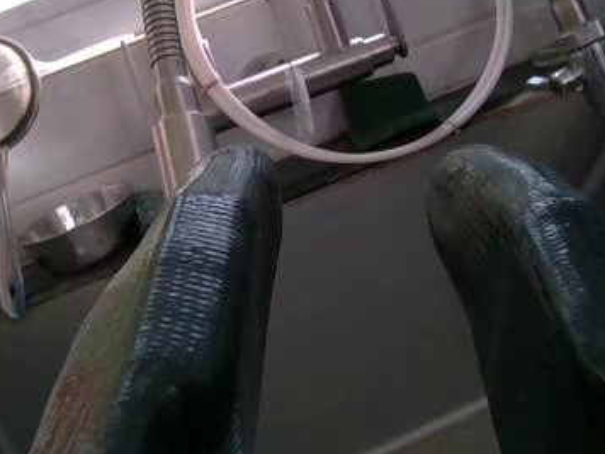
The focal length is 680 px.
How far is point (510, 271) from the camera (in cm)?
7.4
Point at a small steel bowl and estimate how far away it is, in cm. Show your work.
Position in the image: (90, 227)
Opposite edges: (31, 255), (135, 209)
Apparent size = √((135 − 31)² + (255 − 209)²) = 114 px
True size ≈ 7.4 cm
Depth = focal length × true size / apparent size = 680 × 7.4 / 114 = 44.1 cm
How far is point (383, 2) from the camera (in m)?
0.496
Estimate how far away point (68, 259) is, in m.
0.458
